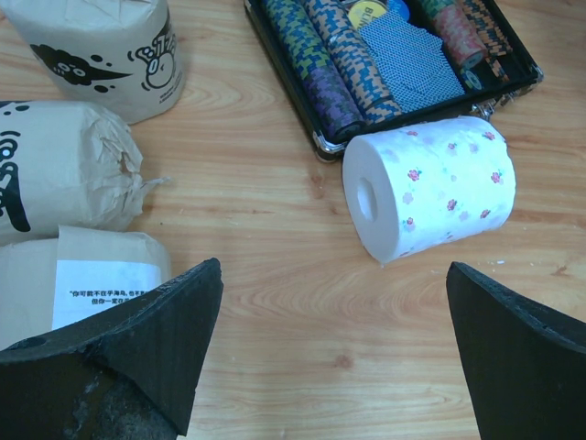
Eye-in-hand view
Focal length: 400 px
- Looking at this photo, what's the depth of the loose white roll seen at (432, 183)? Give it in cm. Just the number.
= 29.8
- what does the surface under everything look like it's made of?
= it looks like wood, or something with a wood-grain finish.
- Which is further off, the upright tan roll seen at (108, 50) or the labelled tan roll seen at (70, 290)?
= upright tan roll
- What distance is the open black case seen at (400, 87) from the camera at? Give it in cm. Just the number.
= 41.6
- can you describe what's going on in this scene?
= a gripper with two dark jaws is over a light wood-grain surface. three rolls in pale tan wrapping sit along the left, and a white roll with small pink and purple flowers lies on its side to the right. behind that is an open black case holding rows of colourful round chips and a blue patterned item.
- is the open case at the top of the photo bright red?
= no, the case is black with silvery metal corners.
- depth of point (319, 87)
Give it in cm. Just the number.
= 38.2
